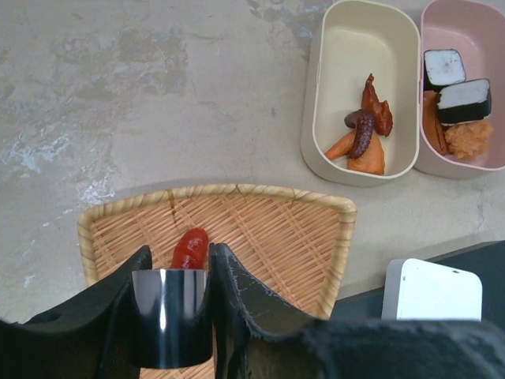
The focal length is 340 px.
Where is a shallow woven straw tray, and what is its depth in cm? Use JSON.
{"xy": [286, 227], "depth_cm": 29.6}
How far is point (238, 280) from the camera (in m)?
0.103
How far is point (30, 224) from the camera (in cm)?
31.5
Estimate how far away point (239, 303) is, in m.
0.085
